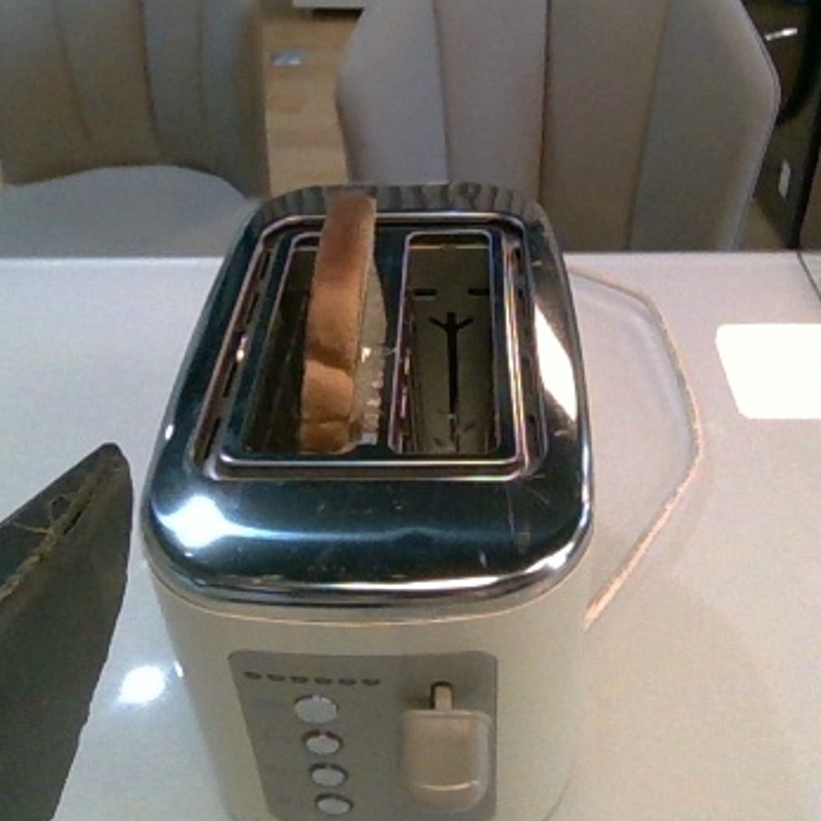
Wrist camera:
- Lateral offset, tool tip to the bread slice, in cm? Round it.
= left by 4
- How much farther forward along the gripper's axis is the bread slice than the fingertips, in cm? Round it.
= 21
